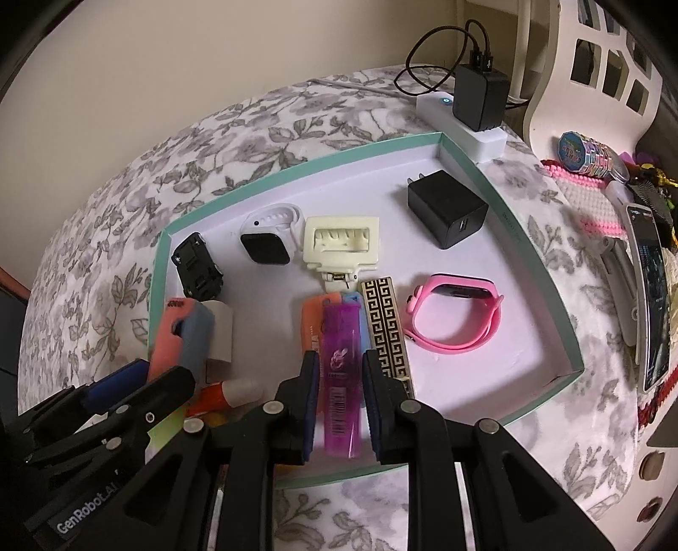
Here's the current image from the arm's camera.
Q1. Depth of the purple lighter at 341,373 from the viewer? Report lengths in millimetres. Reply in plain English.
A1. 120 mm, roughly.

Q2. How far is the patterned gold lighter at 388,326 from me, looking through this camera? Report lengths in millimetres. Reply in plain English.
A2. The depth is 149 mm.

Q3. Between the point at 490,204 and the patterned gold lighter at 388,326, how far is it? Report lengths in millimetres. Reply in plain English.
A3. Around 128 mm.

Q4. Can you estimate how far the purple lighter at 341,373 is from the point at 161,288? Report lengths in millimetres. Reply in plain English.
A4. I'd say 181 mm.

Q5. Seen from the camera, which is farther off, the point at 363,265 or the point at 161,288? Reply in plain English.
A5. Probably the point at 161,288.

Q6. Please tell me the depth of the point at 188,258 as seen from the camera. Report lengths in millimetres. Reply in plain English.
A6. That's 188 mm.

